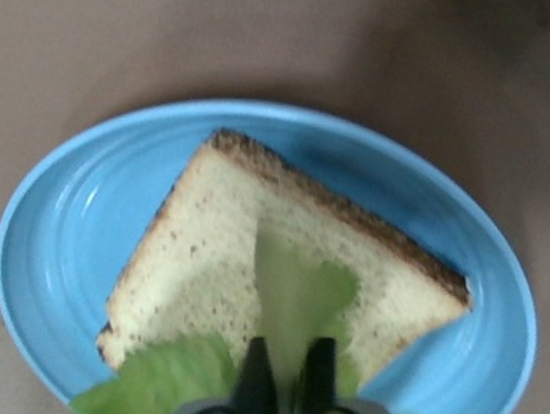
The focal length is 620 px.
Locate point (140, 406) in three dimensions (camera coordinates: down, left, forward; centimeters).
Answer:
(4.9, 3.2, 15.9)

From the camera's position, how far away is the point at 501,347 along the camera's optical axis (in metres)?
0.225

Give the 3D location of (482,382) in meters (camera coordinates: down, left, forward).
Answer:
(0.068, -0.080, 0.237)

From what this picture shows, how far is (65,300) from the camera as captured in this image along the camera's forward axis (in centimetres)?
26.1

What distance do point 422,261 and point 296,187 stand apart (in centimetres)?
5.0

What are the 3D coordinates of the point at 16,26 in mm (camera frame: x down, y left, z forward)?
(-60, 85, 207)

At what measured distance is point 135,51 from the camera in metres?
0.204

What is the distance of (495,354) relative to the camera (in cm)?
22.8

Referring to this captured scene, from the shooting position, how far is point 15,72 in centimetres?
21.8

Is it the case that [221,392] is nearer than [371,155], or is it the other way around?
[221,392]

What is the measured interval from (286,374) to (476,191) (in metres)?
0.102

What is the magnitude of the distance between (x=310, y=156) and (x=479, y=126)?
0.185 feet

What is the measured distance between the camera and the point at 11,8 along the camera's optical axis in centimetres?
20.4

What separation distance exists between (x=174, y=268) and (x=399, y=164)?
0.274ft

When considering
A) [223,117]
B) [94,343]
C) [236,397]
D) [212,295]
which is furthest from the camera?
[94,343]

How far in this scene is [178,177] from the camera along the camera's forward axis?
0.218 metres

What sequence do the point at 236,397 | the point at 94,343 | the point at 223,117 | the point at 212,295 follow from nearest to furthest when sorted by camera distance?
1. the point at 236,397
2. the point at 223,117
3. the point at 212,295
4. the point at 94,343

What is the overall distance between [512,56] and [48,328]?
0.208m

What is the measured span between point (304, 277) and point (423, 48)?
0.079 meters

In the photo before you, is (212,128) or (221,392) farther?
(212,128)

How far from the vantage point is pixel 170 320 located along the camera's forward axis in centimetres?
22.5

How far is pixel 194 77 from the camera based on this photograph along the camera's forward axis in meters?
0.206
